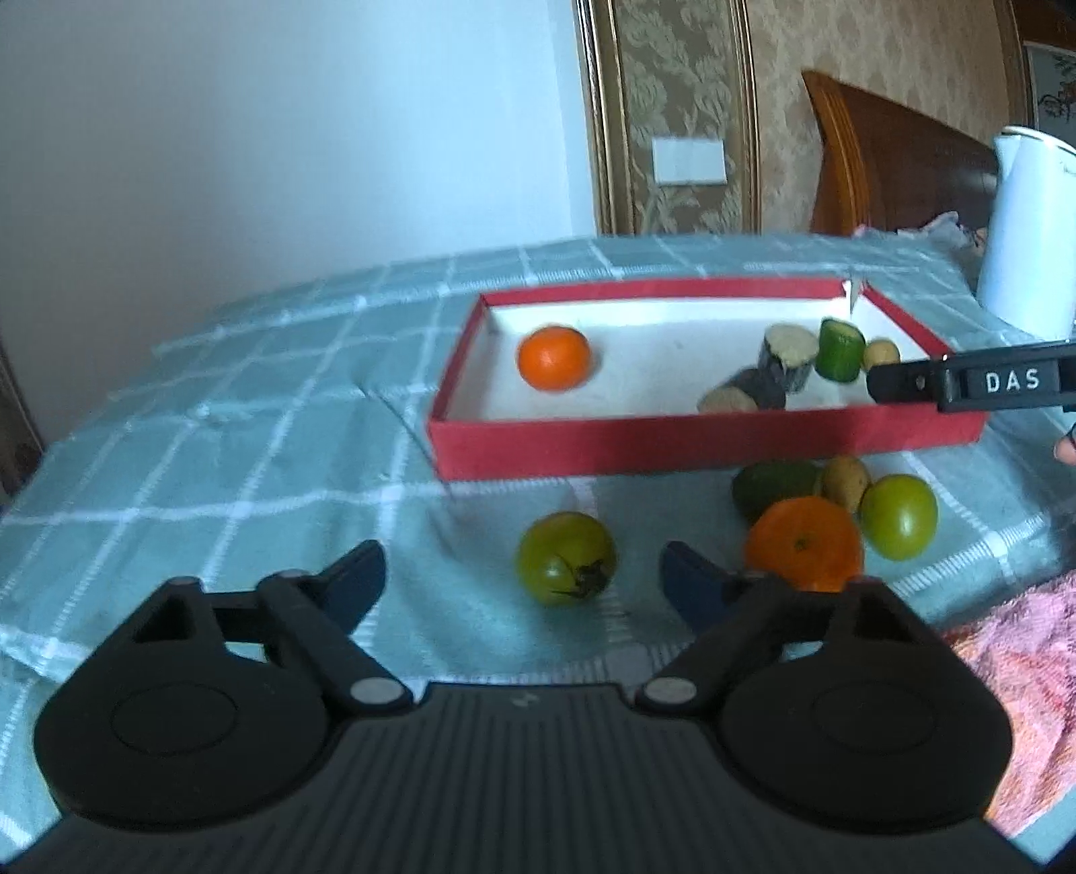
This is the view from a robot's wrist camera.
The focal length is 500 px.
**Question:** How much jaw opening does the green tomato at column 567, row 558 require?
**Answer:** 3.5 centimetres

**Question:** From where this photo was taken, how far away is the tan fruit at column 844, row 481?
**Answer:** 17.8 centimetres

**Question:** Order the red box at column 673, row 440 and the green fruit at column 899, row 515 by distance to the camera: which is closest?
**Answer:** the green fruit

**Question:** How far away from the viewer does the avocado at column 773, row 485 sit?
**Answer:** 18.2 centimetres

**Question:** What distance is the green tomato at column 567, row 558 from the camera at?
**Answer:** 15.8 centimetres

